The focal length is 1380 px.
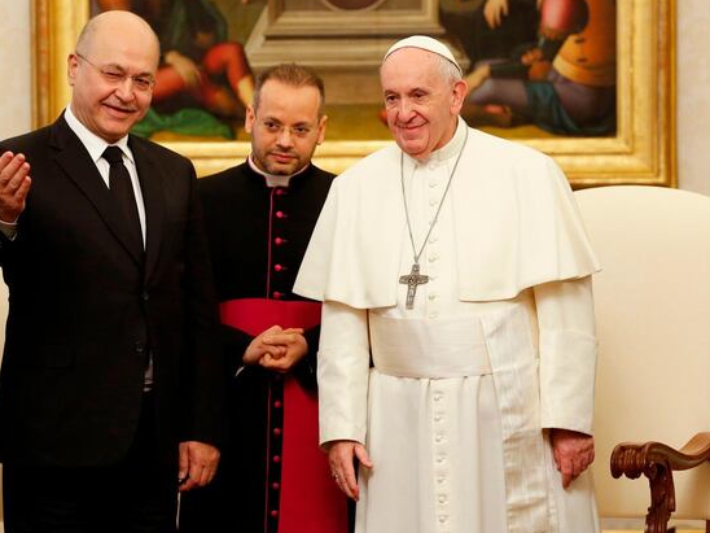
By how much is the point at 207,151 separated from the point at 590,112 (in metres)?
1.59

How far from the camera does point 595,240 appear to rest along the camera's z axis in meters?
4.91

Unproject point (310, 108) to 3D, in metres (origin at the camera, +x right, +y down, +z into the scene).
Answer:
(-0.14, -0.50, 4.37)

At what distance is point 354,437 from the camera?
155 inches

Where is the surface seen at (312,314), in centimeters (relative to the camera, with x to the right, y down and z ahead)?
(-14, 15, 444)

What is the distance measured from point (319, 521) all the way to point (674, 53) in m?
2.64

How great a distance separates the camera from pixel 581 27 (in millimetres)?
5776

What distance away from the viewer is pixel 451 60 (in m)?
4.04

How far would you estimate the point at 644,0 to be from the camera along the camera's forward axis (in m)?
5.75

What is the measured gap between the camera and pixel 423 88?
3.96 meters

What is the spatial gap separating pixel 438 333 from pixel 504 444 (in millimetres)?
356

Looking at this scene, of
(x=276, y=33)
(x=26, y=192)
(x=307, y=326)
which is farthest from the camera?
(x=276, y=33)

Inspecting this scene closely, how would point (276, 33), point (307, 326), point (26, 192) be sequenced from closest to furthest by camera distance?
point (26, 192), point (307, 326), point (276, 33)

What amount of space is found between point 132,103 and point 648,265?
2.00 metres

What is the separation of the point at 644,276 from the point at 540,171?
96cm

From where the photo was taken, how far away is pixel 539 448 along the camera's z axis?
12.8ft

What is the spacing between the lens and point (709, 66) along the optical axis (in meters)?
5.89

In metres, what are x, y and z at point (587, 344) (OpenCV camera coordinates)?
(0.65, 0.22, 3.89)

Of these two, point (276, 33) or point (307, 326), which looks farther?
point (276, 33)

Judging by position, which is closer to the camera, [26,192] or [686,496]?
[26,192]

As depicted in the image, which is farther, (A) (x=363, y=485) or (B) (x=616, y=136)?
(B) (x=616, y=136)

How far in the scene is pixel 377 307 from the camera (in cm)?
401

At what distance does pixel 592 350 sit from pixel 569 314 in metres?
0.12
